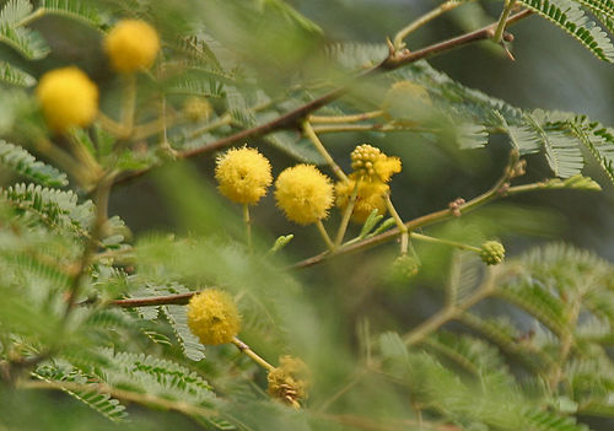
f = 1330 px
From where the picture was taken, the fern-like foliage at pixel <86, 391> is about 28.6 cm away.
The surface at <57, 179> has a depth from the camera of 32.9 cm.
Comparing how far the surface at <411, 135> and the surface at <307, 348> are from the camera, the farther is the surface at <411, 135>.
